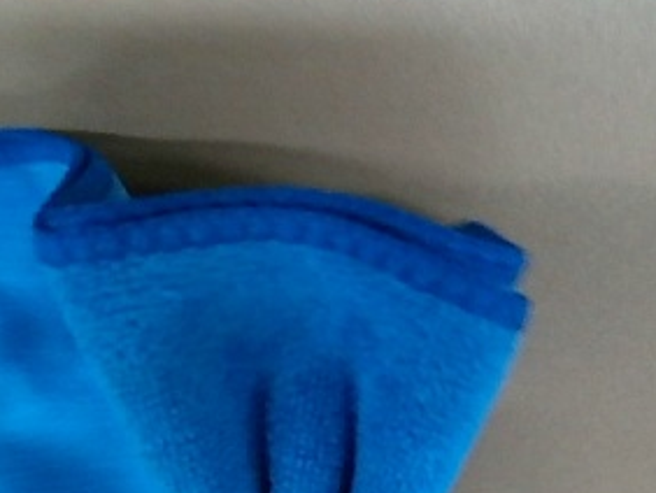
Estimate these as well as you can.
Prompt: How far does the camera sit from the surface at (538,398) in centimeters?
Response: approx. 21 cm

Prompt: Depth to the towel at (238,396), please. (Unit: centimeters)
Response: approx. 15 cm

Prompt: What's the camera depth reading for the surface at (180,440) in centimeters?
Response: approx. 15 cm

